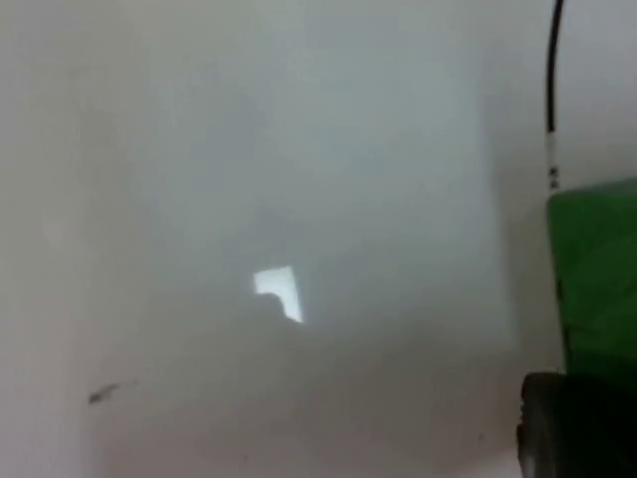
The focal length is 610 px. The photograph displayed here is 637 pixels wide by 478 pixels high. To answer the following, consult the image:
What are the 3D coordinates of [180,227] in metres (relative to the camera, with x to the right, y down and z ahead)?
(-0.025, -0.002, 0.110)

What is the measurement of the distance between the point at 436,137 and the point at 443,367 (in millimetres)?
48

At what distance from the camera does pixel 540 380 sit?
0.11m

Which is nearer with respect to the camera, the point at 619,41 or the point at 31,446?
the point at 31,446

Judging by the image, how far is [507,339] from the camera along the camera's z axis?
133 millimetres

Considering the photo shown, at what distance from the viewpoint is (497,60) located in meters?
0.13

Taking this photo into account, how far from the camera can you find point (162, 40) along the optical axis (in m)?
0.11

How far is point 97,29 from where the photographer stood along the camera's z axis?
106 millimetres

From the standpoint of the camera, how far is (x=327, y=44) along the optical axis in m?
0.12

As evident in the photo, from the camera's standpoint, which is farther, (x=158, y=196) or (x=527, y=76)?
(x=527, y=76)

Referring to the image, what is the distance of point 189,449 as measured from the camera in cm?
11.0

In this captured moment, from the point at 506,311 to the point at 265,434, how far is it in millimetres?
57

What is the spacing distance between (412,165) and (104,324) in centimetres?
6.6

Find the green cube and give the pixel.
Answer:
(597, 268)

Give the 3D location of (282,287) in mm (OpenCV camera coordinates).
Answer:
(-7, 9, 116)

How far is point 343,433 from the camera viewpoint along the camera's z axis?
120mm
